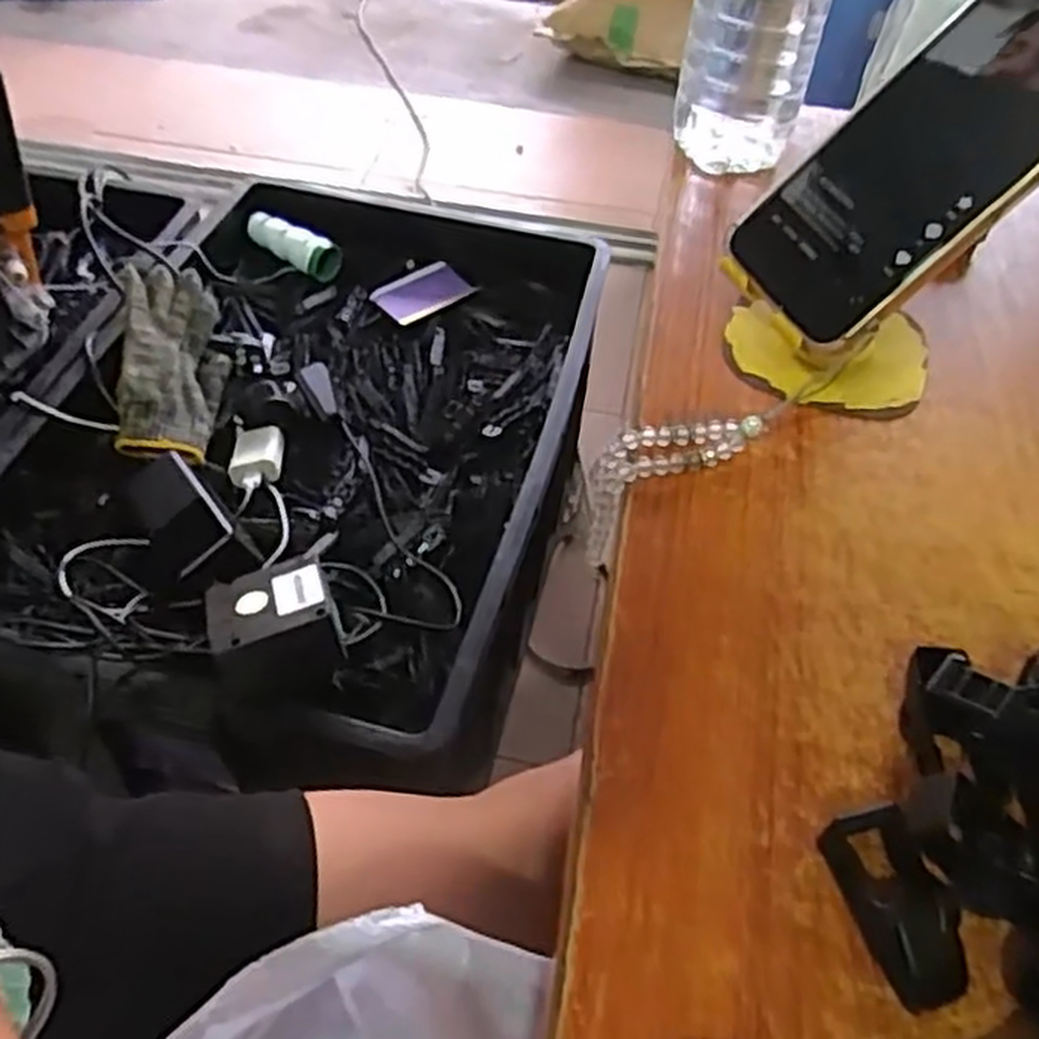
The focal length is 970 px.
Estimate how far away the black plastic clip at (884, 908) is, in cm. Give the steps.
Edges: (855, 813), (951, 1004)
Actual size: about 6.1 cm
Size in pixels = sqrt((951 - 855)^2 + (1004 - 813)^2) = 214 px
Distance from the camera = focal length * actual size / size in pixels = 970 * 6.1 / 214 = 27.6 cm
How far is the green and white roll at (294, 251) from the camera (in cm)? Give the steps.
Edges: (246, 223), (340, 267)
Actual size: about 10.9 cm
Size in pixels = sqrt((340 - 246)^2 + (267 - 223)^2) = 104 px
Distance from the camera = focal length * actual size / size in pixels = 970 * 10.9 / 104 = 101.7 cm
